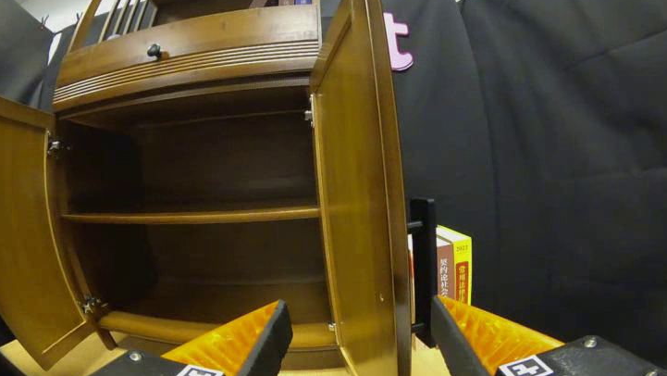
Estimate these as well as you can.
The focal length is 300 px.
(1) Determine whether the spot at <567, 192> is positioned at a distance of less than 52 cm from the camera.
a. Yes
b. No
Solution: b
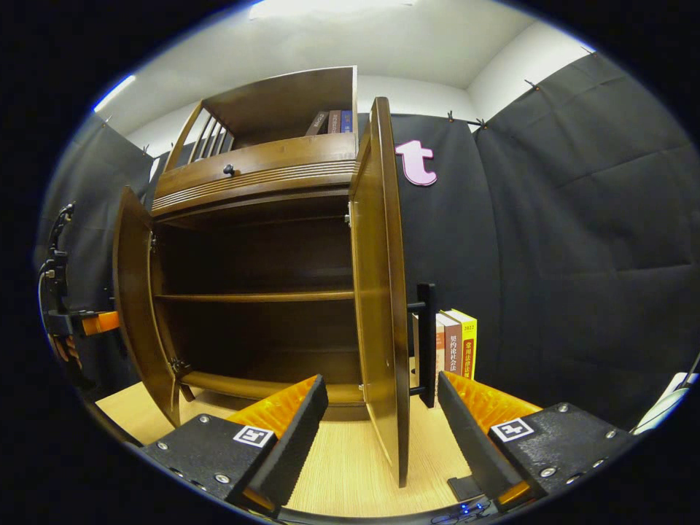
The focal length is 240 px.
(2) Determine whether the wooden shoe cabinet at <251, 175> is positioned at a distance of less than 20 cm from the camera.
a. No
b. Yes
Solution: a
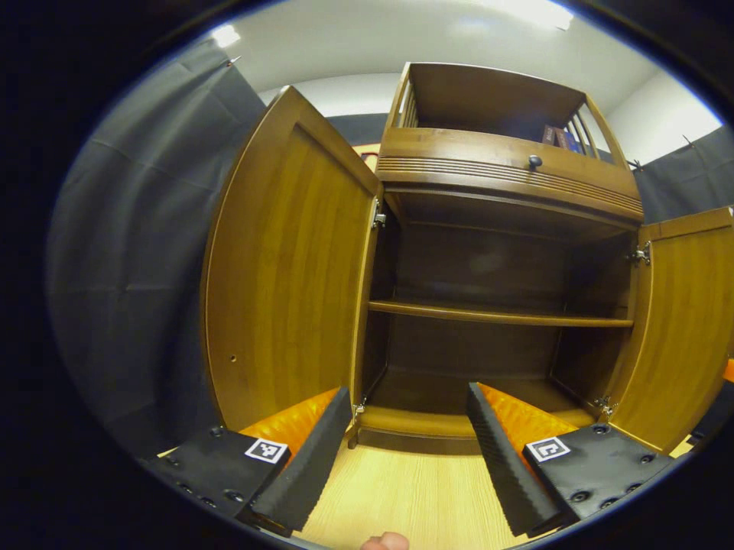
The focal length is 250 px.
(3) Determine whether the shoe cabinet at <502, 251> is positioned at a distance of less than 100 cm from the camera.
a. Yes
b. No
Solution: a
